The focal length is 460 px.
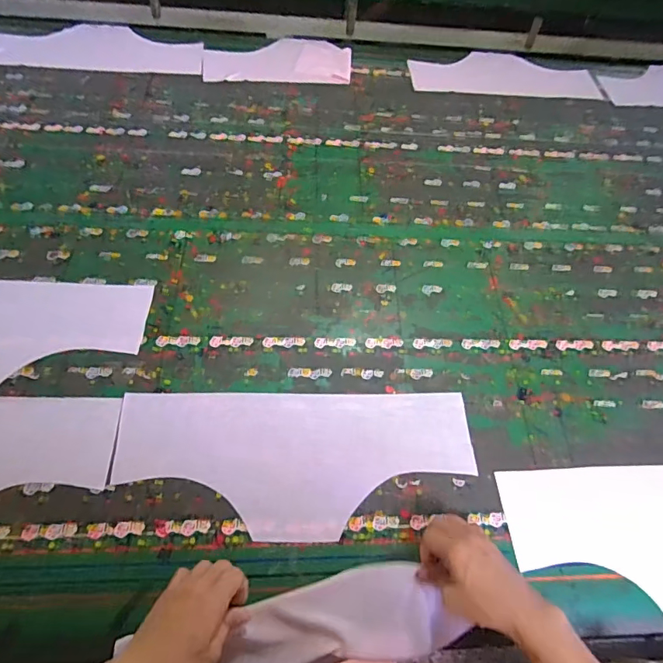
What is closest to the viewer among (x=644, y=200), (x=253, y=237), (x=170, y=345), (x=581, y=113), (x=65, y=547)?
(x=65, y=547)

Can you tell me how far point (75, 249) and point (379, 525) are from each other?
0.62 meters

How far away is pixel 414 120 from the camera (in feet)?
3.22

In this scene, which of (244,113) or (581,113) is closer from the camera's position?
(244,113)

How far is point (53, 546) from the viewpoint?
0.52m

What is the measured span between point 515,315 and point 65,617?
721mm

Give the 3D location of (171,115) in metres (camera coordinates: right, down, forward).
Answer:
(-0.326, -0.439, 0.935)

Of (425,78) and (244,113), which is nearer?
(244,113)

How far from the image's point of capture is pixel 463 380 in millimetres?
678

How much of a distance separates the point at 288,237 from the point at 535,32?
35.49 inches

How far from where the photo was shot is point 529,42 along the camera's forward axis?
3.798 ft

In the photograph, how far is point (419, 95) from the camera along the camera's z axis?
3.394 feet

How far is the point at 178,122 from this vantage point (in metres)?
0.93

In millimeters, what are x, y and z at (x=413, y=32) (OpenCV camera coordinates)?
(203, -741, 1143)

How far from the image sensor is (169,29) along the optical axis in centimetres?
111.2

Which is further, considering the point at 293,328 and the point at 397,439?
the point at 293,328

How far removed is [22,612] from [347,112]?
98.0cm

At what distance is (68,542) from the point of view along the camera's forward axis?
20.77 inches

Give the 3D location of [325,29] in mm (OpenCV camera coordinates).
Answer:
(-14, -737, 1125)

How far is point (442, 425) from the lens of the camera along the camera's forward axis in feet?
2.09

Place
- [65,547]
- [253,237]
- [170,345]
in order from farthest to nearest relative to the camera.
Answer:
[253,237] > [170,345] > [65,547]

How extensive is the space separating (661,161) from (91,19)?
52.22 inches

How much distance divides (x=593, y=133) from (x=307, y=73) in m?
0.65
